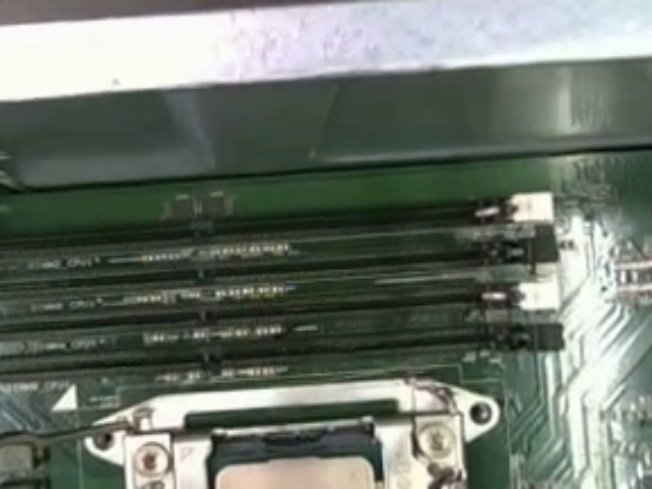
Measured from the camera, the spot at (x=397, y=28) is 3 inches away.
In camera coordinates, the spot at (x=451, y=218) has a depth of 9 inches.
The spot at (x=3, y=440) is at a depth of 8 inches.
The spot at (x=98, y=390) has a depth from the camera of 9 inches.
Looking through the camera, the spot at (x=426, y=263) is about 9 inches away.
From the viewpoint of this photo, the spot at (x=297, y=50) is 3 inches away.
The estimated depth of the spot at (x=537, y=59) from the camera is 3 inches.
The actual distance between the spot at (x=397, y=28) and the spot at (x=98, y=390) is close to 7 inches.
